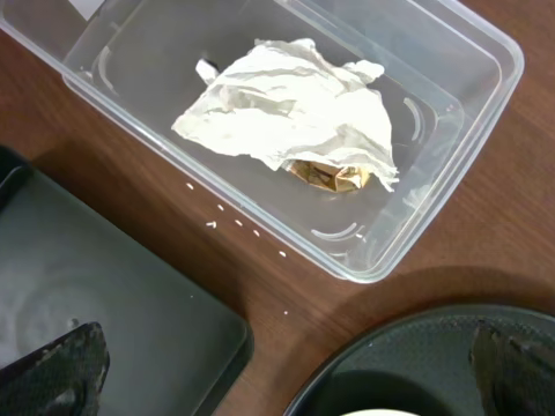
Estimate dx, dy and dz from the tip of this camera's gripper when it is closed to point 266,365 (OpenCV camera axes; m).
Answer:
(-0.012, 0.097, 0.217)

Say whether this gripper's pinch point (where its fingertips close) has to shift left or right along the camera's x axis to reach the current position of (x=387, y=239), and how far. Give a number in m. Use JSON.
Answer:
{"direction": "right", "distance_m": 0.091}

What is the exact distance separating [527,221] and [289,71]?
24.6 centimetres

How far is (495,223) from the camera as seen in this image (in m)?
0.323

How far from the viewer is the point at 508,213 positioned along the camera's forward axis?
0.324m

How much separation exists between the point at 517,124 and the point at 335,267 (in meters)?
0.218

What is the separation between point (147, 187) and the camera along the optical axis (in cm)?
33.5

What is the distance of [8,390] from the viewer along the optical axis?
6.6cm

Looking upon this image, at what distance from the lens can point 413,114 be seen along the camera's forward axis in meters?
0.334

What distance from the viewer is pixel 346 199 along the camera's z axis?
32.4cm

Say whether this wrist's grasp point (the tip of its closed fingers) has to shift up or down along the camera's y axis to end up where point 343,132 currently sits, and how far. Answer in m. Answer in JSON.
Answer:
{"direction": "up", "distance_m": 0.094}

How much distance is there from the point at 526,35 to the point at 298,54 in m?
0.228

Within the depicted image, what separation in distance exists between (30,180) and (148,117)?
0.382 ft

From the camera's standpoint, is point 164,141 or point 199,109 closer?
point 199,109

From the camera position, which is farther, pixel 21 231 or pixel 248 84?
pixel 21 231

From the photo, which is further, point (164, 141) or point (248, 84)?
point (164, 141)

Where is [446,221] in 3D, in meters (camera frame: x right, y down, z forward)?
(0.150, 0.012, 0.325)

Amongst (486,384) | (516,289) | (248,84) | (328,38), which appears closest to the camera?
(486,384)

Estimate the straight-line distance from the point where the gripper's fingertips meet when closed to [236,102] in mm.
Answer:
228

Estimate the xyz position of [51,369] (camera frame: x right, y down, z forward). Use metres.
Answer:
(-0.045, 0.033, 0.077)

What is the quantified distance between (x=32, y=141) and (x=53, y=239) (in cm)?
9.3

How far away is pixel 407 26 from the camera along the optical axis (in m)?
0.293

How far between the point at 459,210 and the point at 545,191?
8.2 cm

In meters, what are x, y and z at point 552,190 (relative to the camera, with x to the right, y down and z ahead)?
(0.248, -0.016, 0.326)

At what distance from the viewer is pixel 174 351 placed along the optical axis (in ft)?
1.031

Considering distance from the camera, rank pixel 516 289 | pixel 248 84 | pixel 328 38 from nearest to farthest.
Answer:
pixel 248 84 → pixel 516 289 → pixel 328 38

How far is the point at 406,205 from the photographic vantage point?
12.64 inches
